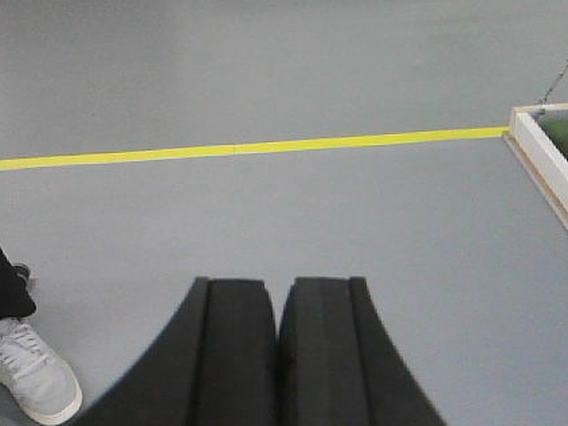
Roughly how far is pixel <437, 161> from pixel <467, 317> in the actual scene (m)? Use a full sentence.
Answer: The actual distance between pixel <437, 161> and pixel <467, 317> is close to 0.56 meters.
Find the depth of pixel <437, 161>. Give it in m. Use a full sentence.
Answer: From the viewpoint of this photo, pixel <437, 161> is 1.76 meters away.
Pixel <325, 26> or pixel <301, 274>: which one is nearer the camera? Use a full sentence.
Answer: Between pixel <301, 274> and pixel <325, 26>, the nearer to the camera turns out to be pixel <301, 274>.
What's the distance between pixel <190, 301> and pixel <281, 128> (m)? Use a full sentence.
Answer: The Euclidean distance from pixel <190, 301> to pixel <281, 128> measures 1.83 meters.
